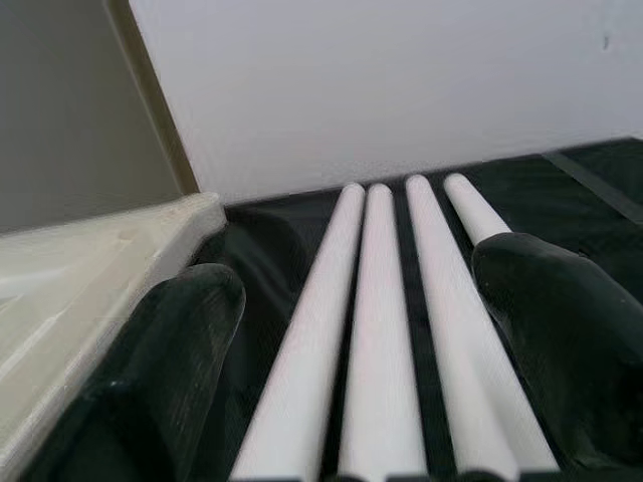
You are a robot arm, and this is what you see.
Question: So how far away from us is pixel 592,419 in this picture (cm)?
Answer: 6.4 centimeters

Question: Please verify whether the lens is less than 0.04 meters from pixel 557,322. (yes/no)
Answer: No

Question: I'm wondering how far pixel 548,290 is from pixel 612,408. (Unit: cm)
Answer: 2.0 centimeters

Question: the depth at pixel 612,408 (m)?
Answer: 0.061 meters

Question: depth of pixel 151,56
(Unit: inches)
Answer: 17.6 inches

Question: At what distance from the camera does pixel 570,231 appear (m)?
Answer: 0.338 meters

